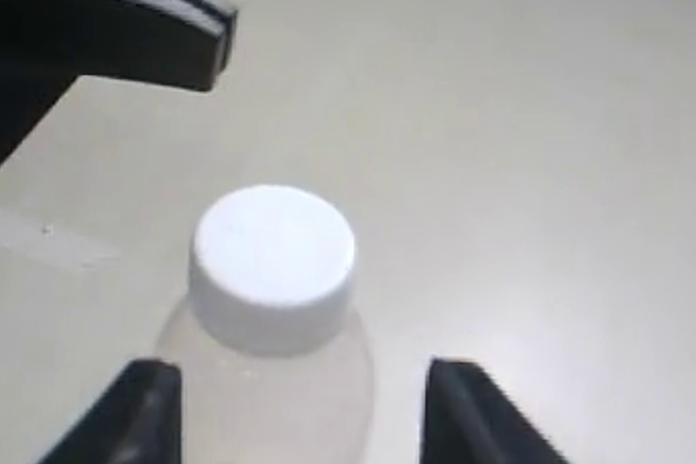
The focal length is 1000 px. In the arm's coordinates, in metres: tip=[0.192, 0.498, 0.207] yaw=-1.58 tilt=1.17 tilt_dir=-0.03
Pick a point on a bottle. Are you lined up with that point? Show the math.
Bottle: pixel (265, 412)
Spot straight below the gripper: below the picture
Offset right in the picture ≈ -0.004 m
Offset up in the picture ≈ 0.068 m
Picture right, in the arm's axes = (cos(yaw), sin(yaw)) = (cos(-1.58), sin(-1.58)) = (-0.009, -1.000)
Picture up, in the arm's axes = (-sin(yaw), cos(yaw)) = (1.000, -0.009)
Move = offset right · picture right + offset up · picture up = -0.004 · (-0.009, -1.000) + 0.068 · (1.000, -0.009) = (0.068, 0.003) m
Target = tip + move = (0.192, 0.498) + (0.068, 0.003) = (0.260, 0.501) m
Distance to move = √(0.068² + 0.003²) = 0.068 m
Lined up (within 0.02 m)? 0.068 ≥ 0.02, so no
